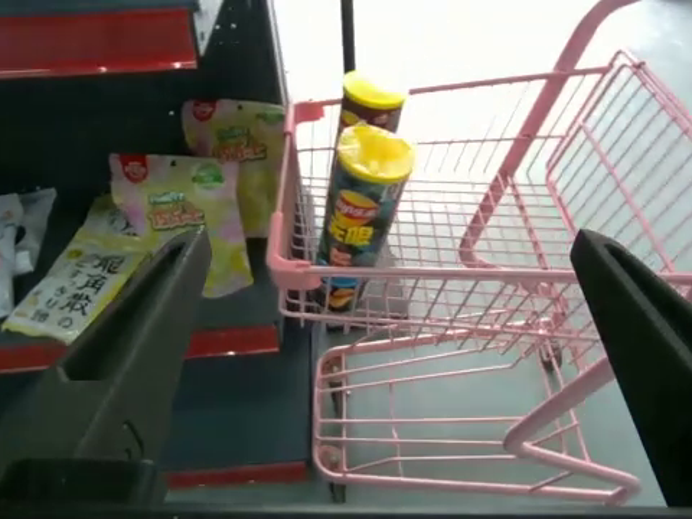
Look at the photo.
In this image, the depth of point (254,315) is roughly sixty-eight centimetres.
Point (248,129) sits sixty-nine centimetres from the camera.
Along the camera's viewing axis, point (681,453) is eight centimetres out.
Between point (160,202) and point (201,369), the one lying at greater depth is point (201,369).
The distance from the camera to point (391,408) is one hundred thirteen centimetres.
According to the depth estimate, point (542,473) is one hundred four centimetres from the camera.
